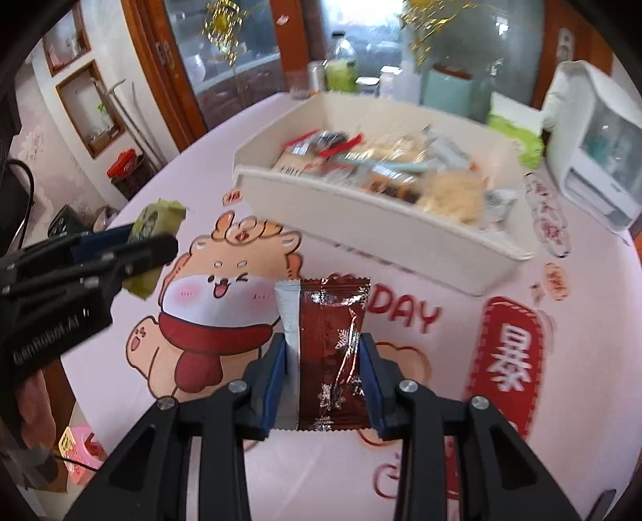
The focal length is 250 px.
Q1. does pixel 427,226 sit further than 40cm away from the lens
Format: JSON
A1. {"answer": false}

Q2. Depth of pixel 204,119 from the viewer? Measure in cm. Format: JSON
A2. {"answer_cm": 88.5}

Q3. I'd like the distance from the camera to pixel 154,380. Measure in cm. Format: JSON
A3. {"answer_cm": 20.0}

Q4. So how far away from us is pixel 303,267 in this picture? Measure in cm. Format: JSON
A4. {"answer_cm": 25.2}

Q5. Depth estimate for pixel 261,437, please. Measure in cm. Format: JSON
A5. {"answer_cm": 6.2}

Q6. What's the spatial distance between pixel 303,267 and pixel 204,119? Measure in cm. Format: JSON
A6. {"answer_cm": 110.1}

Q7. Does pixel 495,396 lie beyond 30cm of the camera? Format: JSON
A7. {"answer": false}

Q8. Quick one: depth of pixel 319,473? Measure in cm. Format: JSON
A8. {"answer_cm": 15.1}

